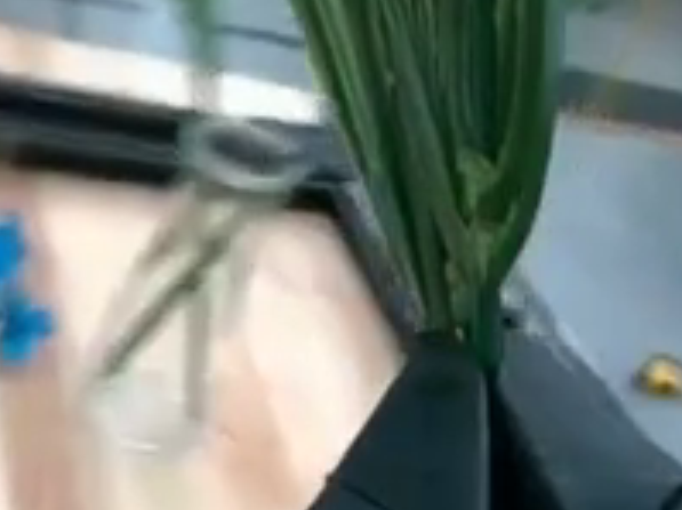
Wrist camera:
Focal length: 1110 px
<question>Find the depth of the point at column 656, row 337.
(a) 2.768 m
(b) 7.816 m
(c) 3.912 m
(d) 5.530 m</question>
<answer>a</answer>
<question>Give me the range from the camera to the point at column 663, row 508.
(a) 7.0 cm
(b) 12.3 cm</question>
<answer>a</answer>
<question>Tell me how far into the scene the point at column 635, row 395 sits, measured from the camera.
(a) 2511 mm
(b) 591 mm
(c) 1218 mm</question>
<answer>a</answer>
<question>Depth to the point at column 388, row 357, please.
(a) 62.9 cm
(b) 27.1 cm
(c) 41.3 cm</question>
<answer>a</answer>
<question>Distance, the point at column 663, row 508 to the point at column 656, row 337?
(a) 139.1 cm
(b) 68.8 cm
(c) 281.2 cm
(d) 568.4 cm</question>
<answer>c</answer>
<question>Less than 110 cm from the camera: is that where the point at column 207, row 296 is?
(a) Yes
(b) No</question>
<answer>a</answer>
